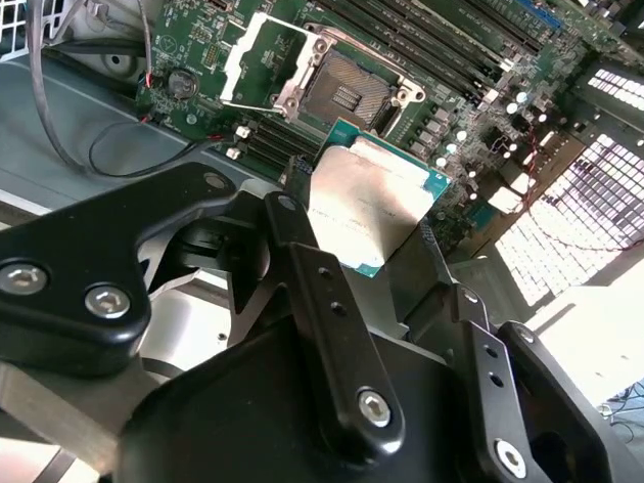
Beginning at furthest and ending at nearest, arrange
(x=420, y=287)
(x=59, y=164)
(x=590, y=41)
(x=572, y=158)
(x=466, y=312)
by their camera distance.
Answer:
(x=572, y=158), (x=590, y=41), (x=59, y=164), (x=420, y=287), (x=466, y=312)

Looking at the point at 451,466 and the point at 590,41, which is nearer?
the point at 451,466

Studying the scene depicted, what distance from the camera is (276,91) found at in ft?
1.006

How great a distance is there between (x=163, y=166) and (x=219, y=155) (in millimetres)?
79

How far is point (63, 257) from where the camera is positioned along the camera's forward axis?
0.220 ft

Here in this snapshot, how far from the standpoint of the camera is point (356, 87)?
301mm

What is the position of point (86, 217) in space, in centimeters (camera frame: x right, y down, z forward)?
(-4.5, -0.5, 7.6)

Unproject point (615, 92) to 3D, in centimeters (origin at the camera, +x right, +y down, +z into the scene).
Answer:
(19.6, -9.9, 26.7)

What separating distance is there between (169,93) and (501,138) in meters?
0.260

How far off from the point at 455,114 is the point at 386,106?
0.179 feet

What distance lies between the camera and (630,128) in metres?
0.261

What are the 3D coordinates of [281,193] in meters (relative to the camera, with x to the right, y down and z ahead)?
(-0.012, -0.014, 0.121)

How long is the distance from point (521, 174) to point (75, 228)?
0.318m

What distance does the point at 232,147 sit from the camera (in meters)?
0.317

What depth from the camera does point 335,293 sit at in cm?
8.5

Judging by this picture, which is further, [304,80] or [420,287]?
[304,80]

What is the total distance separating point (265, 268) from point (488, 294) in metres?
0.236

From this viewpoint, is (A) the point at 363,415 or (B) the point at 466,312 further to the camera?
(B) the point at 466,312

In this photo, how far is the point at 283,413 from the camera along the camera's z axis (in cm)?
6.5

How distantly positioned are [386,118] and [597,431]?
0.265 meters

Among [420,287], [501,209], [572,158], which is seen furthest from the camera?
[501,209]

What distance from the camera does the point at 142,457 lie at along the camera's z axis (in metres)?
0.052

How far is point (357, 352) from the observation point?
0.073 meters
